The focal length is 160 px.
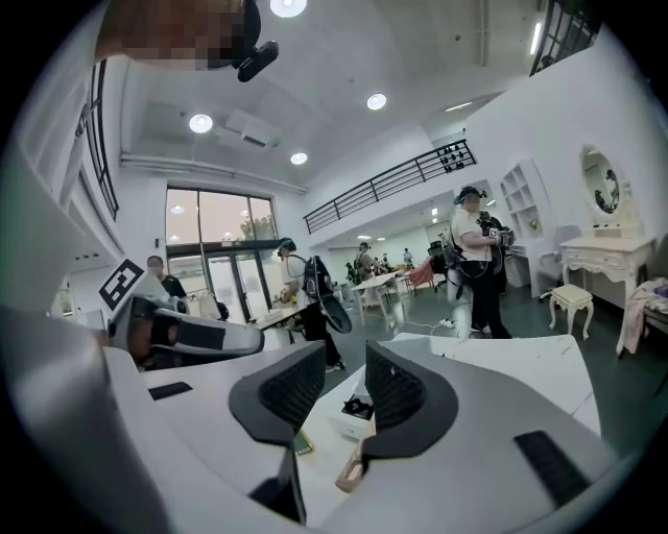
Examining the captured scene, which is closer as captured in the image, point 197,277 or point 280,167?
point 197,277

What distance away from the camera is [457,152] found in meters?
3.301

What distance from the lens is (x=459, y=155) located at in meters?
3.212

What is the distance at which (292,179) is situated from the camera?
17.630ft

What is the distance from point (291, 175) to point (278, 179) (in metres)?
0.558

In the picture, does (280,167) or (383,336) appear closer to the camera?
(383,336)

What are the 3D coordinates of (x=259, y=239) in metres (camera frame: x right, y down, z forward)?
(-2.507, -0.828, 4.638)

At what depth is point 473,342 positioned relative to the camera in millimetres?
384

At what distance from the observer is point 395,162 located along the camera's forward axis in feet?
13.835

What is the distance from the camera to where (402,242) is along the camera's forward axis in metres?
6.389

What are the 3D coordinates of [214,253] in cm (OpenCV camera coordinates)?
(-323.1, -30.1, 347.6)

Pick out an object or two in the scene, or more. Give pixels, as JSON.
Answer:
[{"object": "handle", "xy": [354, 470]}]

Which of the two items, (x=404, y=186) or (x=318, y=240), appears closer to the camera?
(x=404, y=186)

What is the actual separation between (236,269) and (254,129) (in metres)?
3.677

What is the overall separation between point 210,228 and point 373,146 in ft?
18.274

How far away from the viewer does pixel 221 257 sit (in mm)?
3619

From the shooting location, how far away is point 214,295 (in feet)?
10.050

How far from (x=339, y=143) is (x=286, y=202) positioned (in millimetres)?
2781
